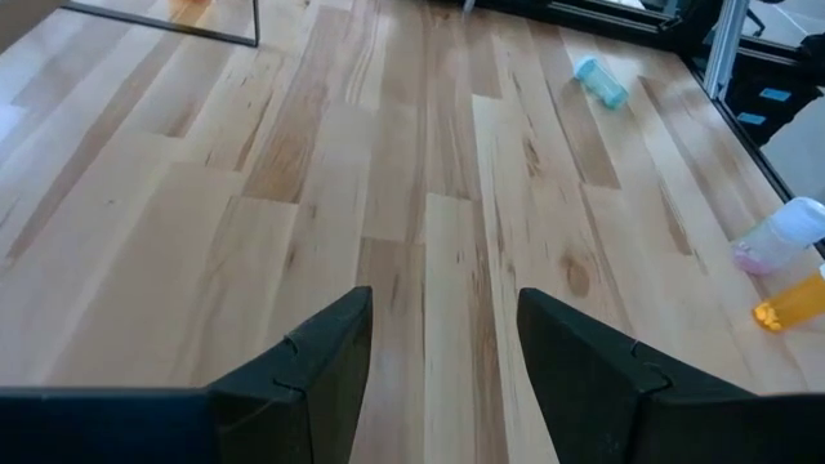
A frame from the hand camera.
Q1. If a level laser beam moves downward across the image from its top, which of the orange bottle @ x=786, y=309 or the white bottle @ x=792, y=230 does it cross first?
A1. the white bottle

Q2. Which side of the photo is the orange bottle @ x=786, y=309 not on, left or right?
A2. left

Q3. For someone behind the camera facing the same way, is the orange bottle @ x=786, y=309 on their left-hand side?
A3. no

